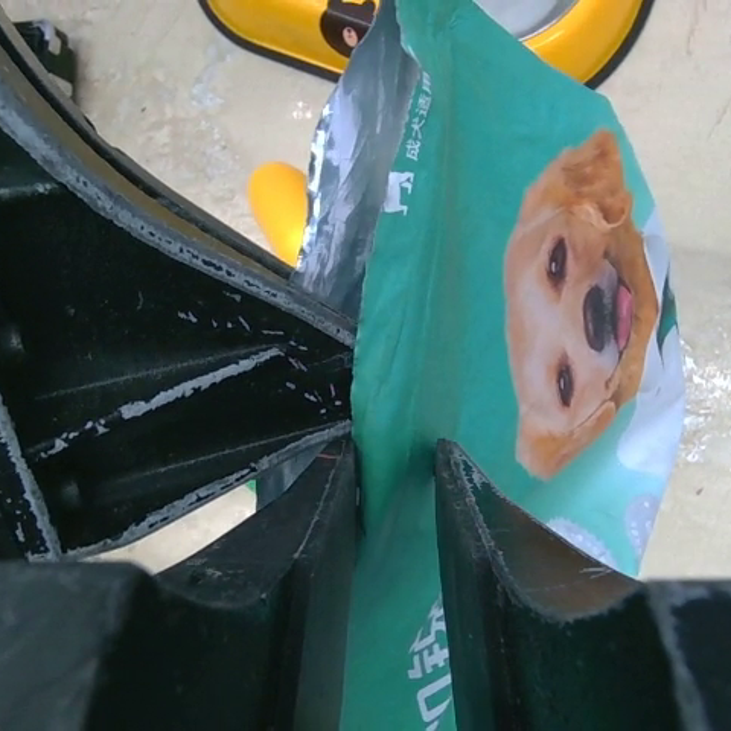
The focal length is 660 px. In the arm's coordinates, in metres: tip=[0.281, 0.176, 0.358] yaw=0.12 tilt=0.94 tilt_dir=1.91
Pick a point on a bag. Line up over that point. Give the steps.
Bag: pixel (475, 166)
Where the gripper would land: (392, 491)
Gap right in the picture ~ 0.019 m
Gap up in the picture ~ 0.074 m
Picture right, in the arm's axes = (cos(yaw), sin(yaw)) = (cos(0.12), sin(0.12)) = (0.993, 0.120)
Picture up, in the arm's axes = (-sin(yaw), cos(yaw)) = (-0.120, 0.993)
Move = gap right * picture right + gap up * picture up = 0.019 * (0.993, 0.120) + 0.074 * (-0.120, 0.993) = (0.010, 0.076) m
Goal = tip + move = (0.281, 0.176) + (0.010, 0.076) = (0.291, 0.252) m
Distance to move = sqrt(0.010**2 + 0.076**2) = 0.077 m
Lined up before the move (within 0.02 m)? 0.077 >= 0.02, so no
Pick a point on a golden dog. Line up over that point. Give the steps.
Golden dog: pixel (579, 280)
Where the gripper would land: (392, 491)
Gap right in the picture ~ 0.041 m
Gap up in the picture ~ 0.057 m
Picture right, in the arm's axes = (cos(yaw), sin(yaw)) = (cos(0.12), sin(0.12)) = (0.993, 0.120)
Picture up, in the arm's axes = (-sin(yaw), cos(yaw)) = (-0.120, 0.993)
Move = gap right * picture right + gap up * picture up = 0.041 * (0.993, 0.120) + 0.057 * (-0.120, 0.993) = (0.034, 0.062) m
Goal = tip + move = (0.281, 0.176) + (0.034, 0.062) = (0.315, 0.238) m
Distance to move = sqrt(0.034**2 + 0.062**2) = 0.071 m
Lined up before the move (within 0.02 m)? 0.071 >= 0.02, so no
